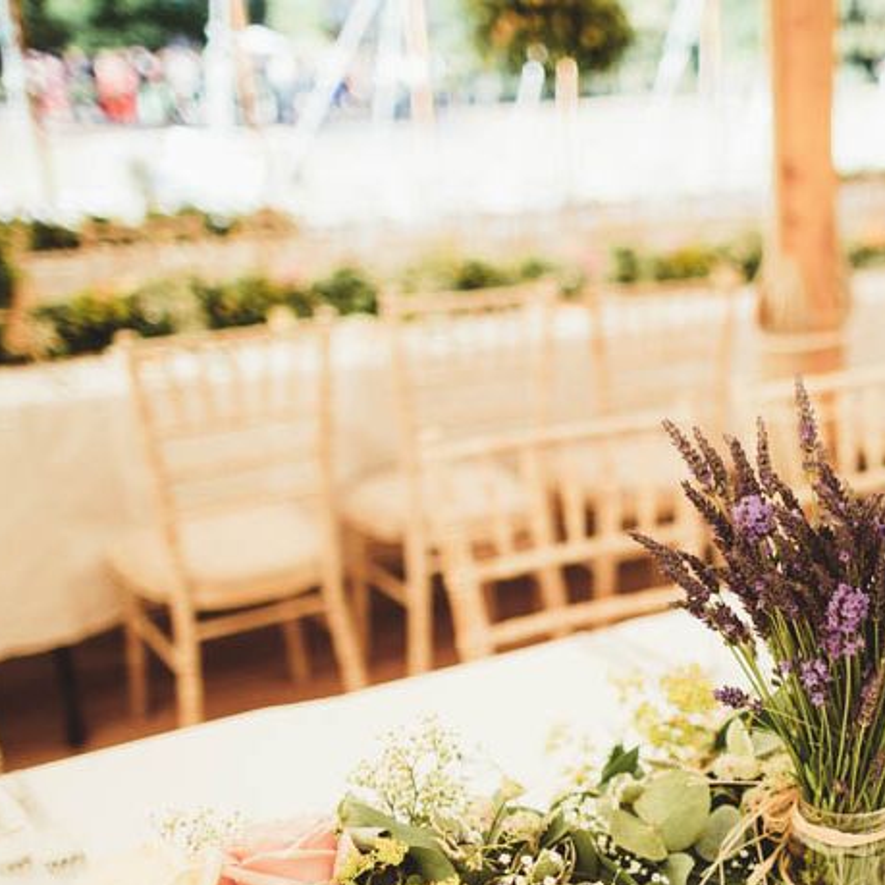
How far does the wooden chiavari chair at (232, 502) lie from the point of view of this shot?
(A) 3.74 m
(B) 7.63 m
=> A
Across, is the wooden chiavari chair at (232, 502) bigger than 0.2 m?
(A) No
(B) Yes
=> B
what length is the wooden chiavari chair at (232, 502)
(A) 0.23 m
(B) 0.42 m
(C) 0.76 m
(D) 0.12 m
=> C
